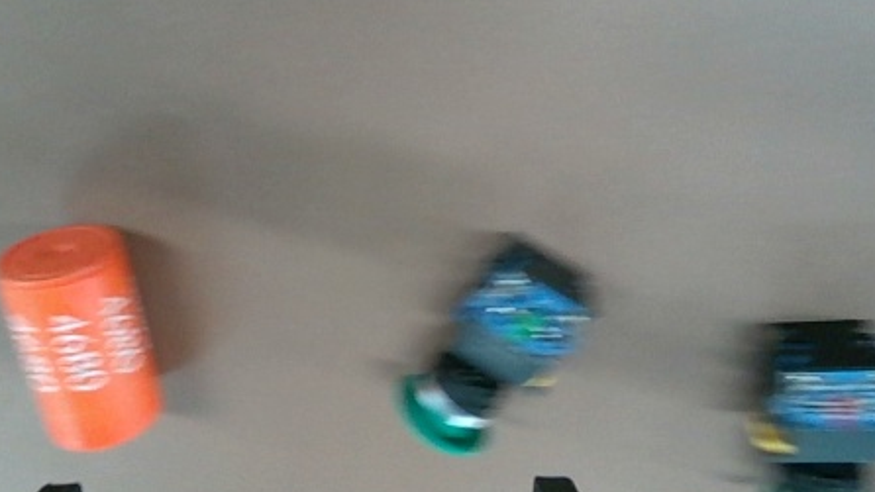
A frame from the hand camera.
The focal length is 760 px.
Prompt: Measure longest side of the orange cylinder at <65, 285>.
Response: 0.090 meters

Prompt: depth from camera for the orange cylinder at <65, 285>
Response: 0.274 meters

